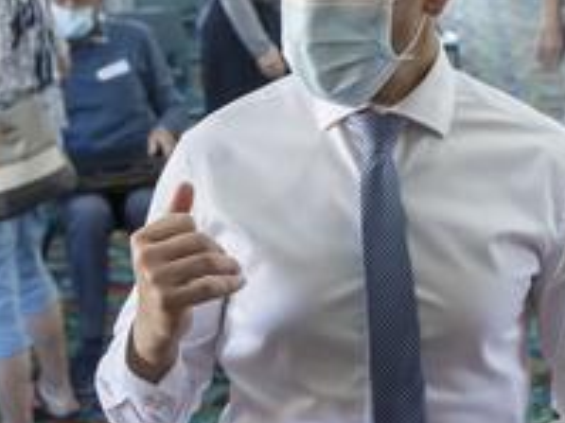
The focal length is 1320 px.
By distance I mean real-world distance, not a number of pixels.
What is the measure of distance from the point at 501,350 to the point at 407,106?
0.33m

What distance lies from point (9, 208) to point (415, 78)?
84.8 inches

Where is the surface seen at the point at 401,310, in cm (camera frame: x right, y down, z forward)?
(14, 12, 156)

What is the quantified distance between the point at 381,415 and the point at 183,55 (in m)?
6.90

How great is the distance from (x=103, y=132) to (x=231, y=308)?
3.14 meters

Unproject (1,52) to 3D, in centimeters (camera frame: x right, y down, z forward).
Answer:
(-72, -41, 356)

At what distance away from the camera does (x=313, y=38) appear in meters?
1.57

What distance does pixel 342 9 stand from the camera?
157 centimetres

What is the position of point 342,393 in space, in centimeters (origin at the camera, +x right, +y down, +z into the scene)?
(7, 22, 160)

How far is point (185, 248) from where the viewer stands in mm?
1431

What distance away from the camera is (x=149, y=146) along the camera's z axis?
4.76 metres

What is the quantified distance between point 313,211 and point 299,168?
0.06 metres

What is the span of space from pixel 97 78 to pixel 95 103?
9 centimetres

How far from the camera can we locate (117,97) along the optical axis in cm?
473

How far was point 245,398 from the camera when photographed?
1.67 meters

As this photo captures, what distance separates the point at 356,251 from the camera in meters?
1.58

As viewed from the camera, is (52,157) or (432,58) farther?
(52,157)

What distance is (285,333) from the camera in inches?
62.8

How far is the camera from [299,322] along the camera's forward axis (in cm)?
159

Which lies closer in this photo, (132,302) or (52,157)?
(132,302)

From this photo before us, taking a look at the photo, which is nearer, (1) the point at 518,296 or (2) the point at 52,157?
(1) the point at 518,296
